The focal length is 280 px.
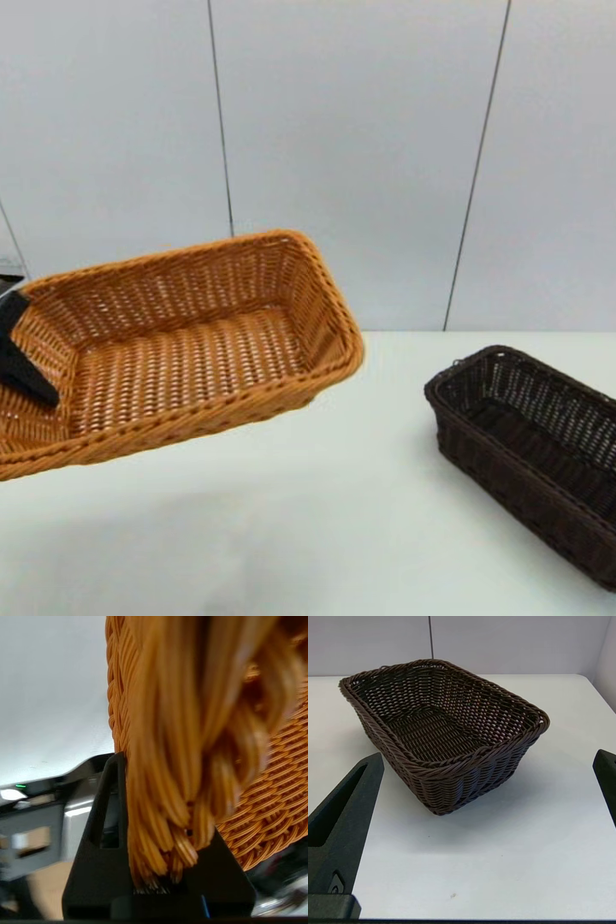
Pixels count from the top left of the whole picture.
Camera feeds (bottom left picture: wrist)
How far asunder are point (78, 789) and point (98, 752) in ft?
0.226

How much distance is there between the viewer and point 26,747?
1.083ft

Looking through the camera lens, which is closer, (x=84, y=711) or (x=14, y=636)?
(x=14, y=636)

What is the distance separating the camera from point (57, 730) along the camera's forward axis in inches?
13.61

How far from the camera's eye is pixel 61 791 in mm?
404

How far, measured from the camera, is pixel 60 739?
355 millimetres

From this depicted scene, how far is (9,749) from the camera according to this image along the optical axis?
0.317 m

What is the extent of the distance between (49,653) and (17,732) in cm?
9.9

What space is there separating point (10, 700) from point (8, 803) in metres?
0.146

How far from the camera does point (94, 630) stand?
1.014 feet

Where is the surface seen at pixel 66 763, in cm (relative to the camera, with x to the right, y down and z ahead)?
(-12.5, -0.9, 38.1)

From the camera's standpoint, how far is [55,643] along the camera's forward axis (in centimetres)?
28.9

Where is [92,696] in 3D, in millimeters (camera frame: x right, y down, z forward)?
(-81, -96, 351)

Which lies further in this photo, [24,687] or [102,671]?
[102,671]

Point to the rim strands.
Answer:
(182, 787)

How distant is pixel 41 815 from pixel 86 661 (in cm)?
23.1

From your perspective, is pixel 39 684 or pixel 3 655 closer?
pixel 3 655

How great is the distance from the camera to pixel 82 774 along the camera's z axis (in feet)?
1.346
